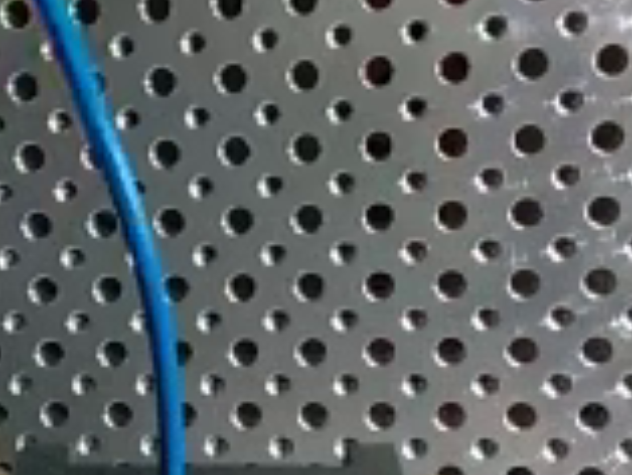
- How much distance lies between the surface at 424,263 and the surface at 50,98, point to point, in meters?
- About 0.117 meters apart.
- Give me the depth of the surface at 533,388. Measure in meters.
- The surface at 533,388 sits about 0.356 meters away.
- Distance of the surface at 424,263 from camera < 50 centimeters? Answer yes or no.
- Yes.
